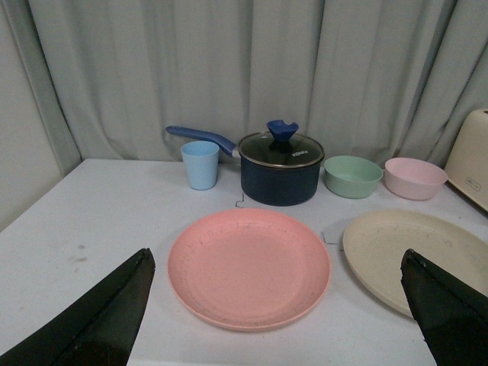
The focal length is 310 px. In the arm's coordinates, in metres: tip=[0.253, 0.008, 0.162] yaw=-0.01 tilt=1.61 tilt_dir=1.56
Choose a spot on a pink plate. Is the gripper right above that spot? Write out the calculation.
Pink plate: at (250, 267)
Spot straight below the gripper: below the picture
Error right in the picture ≈ 0.010 m
Error up in the picture ≈ 0.257 m
Picture right, in the arm's axes = (cos(yaw), sin(yaw)) = (cos(-0.01), sin(-0.01)) = (1.000, -0.010)
Picture up, in the arm's axes = (-sin(yaw), cos(yaw)) = (0.010, 1.000)
Move = error right × picture right + error up × picture up = 0.010 × (1.000, -0.010) + 0.257 × (0.010, 1.000) = (0.013, 0.257) m
Goal = tip + move = (0.253, 0.008) + (0.013, 0.257) = (0.266, 0.265) m
Length of the move = √(0.013² + 0.257²) = 0.257 m
Lined up (within 0.02 m)? 0.257 ≥ 0.02, so no
